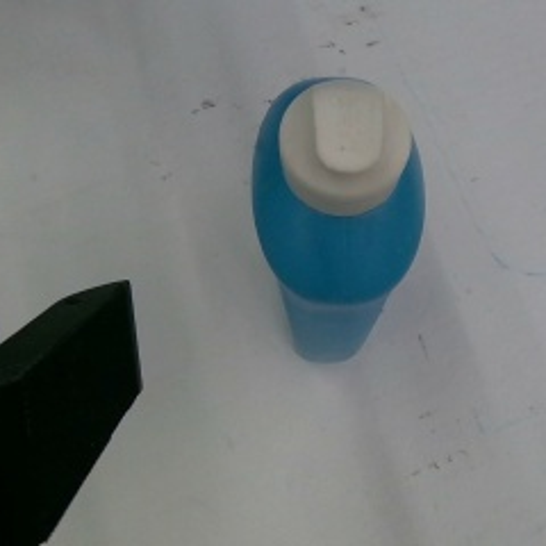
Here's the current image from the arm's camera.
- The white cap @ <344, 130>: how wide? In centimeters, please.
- 3.1 centimeters or so.
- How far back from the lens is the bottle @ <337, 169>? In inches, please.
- Close to 4.3 inches.
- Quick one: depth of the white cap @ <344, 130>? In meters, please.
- That's 0.111 meters.
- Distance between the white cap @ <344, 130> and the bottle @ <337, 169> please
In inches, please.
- Approximately 0.4 inches.
